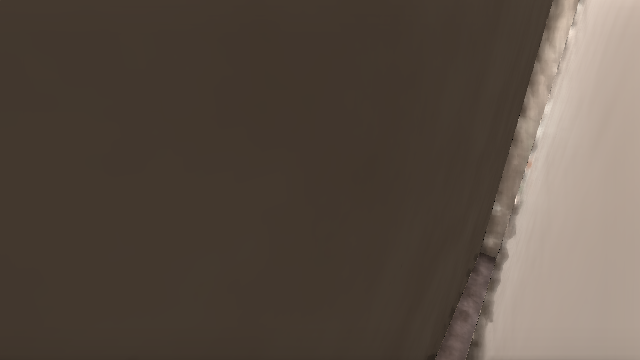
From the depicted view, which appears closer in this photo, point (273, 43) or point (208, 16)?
point (208, 16)

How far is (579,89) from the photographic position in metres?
0.126

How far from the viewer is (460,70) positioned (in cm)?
32.0

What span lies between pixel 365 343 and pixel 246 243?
249mm

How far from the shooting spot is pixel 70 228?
2.72 inches

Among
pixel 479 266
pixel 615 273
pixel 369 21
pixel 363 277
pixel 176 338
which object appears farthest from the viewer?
pixel 479 266

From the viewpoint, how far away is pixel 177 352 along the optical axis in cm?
10.4

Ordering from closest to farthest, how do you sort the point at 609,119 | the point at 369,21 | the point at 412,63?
1. the point at 609,119
2. the point at 369,21
3. the point at 412,63

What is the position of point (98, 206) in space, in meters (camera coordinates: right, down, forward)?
(-0.061, 0.007, 0.073)

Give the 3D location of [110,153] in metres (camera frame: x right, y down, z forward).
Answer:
(-0.057, -0.007, 0.072)

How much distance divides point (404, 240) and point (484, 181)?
28.34 inches

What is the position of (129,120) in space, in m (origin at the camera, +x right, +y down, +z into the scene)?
(-0.053, -0.017, 0.073)

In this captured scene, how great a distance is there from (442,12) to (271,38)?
0.203m

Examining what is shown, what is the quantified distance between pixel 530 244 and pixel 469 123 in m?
0.373

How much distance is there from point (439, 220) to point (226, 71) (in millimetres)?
441

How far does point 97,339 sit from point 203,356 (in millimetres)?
48

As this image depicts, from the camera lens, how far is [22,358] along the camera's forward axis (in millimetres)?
68

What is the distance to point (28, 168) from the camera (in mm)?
61

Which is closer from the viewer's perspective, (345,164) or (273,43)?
(273,43)

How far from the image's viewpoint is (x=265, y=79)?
10.5 centimetres

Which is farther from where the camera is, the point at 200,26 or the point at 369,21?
the point at 369,21

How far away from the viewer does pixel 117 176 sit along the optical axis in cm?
7.4

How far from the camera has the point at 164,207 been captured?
8.7 centimetres
